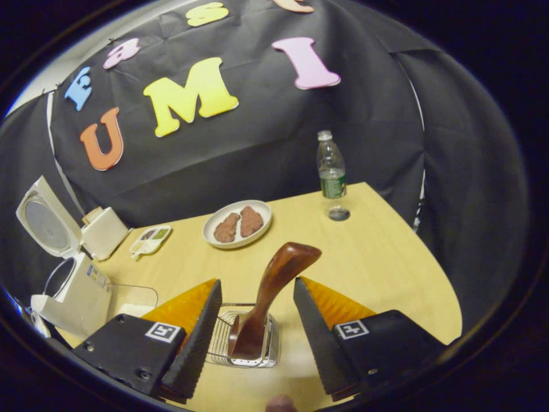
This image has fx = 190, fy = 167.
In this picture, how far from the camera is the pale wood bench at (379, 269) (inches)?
About 10.2 in from the camera.
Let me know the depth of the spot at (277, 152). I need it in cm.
60.5 cm, roughly.
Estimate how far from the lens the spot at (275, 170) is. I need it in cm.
It's about 63.5 cm away.
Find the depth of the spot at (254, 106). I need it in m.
It's about 0.533 m away.
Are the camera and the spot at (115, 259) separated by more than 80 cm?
No.
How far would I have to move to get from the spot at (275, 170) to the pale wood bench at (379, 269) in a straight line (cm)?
My estimate is 49.0 cm.
